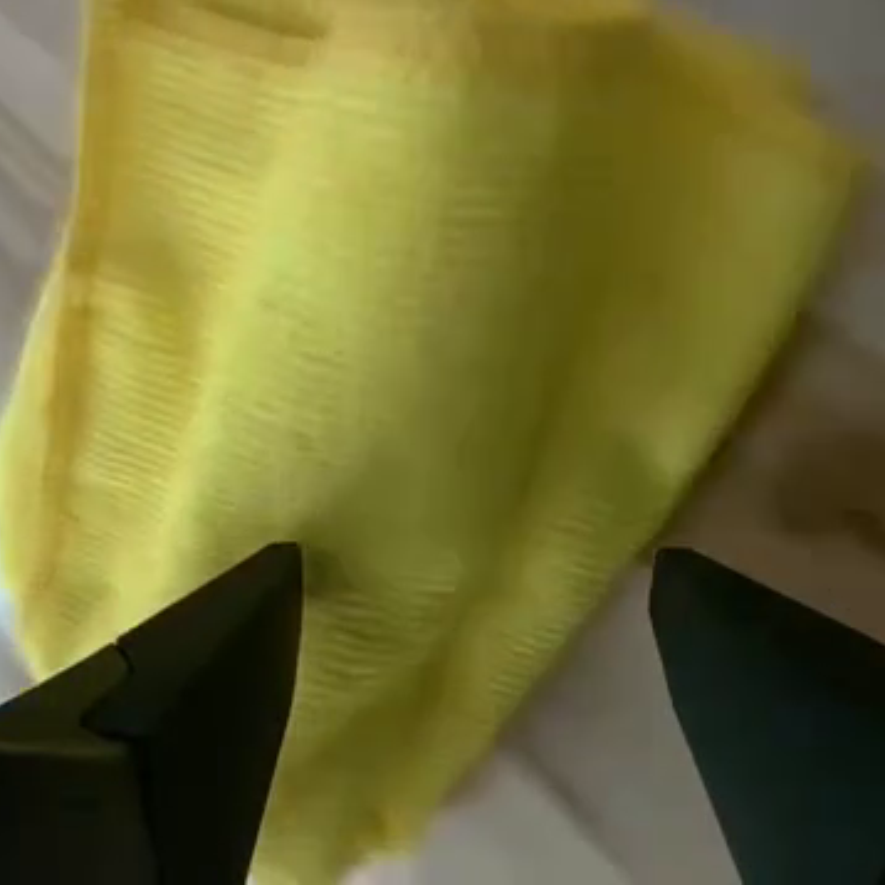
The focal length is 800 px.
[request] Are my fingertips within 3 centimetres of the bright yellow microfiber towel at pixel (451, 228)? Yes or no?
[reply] no
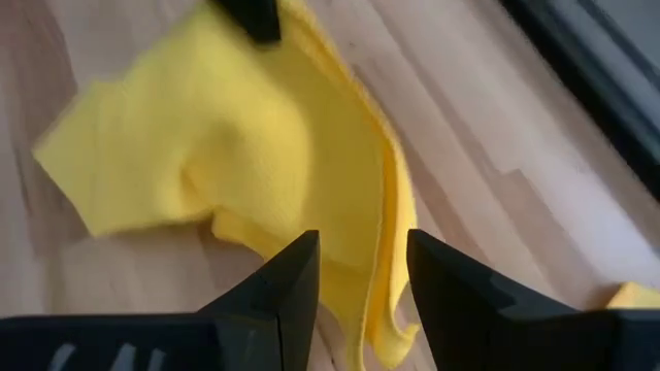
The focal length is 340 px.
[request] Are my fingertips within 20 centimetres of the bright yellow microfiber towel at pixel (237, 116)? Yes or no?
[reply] yes
